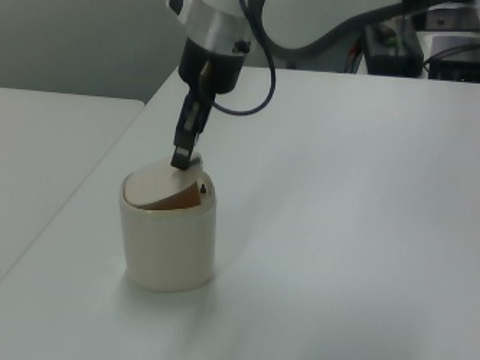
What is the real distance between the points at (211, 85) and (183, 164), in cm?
13.4
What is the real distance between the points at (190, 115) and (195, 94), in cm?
2.6
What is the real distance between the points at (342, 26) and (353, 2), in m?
0.026
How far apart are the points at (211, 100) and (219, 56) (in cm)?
7.3
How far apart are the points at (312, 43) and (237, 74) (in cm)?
18.0
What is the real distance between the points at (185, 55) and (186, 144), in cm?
11.4
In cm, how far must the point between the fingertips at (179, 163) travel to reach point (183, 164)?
1.5
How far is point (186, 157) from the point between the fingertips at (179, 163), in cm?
2.0
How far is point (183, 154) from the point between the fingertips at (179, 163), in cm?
2.8
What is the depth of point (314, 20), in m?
0.873
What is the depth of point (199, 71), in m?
1.048
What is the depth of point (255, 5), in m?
0.898
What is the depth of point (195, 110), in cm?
107.5
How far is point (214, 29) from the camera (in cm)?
100.4
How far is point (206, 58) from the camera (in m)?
1.037
